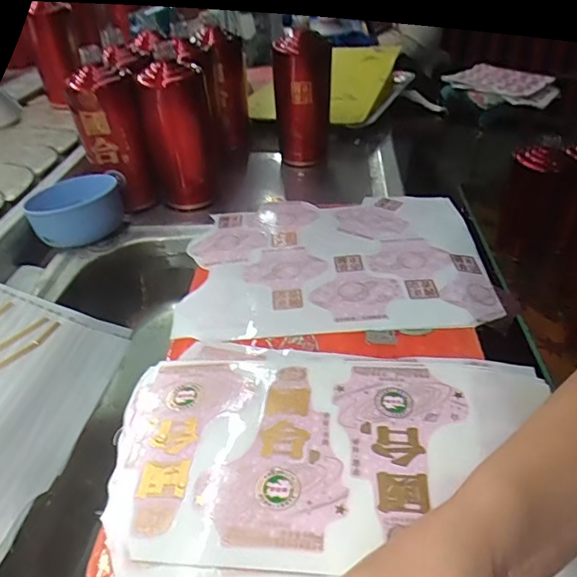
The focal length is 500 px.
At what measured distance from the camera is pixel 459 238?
56.0cm

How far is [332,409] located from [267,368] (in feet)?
0.219

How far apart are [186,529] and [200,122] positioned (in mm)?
448

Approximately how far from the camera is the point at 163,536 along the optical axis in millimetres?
304

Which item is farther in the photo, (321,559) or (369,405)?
(369,405)

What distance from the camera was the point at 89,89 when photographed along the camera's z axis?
0.530 m

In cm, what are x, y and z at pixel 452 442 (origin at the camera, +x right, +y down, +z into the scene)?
(11.5, 10.8, 35.0)

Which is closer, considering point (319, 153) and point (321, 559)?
point (321, 559)

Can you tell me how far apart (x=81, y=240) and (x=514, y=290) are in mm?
606

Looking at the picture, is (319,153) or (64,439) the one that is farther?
(319,153)

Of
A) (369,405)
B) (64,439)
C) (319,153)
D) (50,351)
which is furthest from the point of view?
(319,153)

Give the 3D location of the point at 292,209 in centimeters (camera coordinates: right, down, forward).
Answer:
(0.5, -9.5, 60.4)

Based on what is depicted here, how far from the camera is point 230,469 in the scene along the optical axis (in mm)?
336

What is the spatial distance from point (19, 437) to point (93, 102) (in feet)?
1.136

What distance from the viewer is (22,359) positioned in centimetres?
45.3

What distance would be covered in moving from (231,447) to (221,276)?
0.210 m

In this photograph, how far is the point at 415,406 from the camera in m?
0.373

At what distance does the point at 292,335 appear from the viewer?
1.467ft

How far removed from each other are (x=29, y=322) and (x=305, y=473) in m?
0.314

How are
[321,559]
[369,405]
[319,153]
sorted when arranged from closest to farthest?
[321,559]
[369,405]
[319,153]

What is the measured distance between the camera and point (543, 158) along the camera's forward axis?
616 millimetres

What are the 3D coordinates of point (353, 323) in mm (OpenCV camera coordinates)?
(60, 32, 456)

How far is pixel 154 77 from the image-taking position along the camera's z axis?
53.0cm
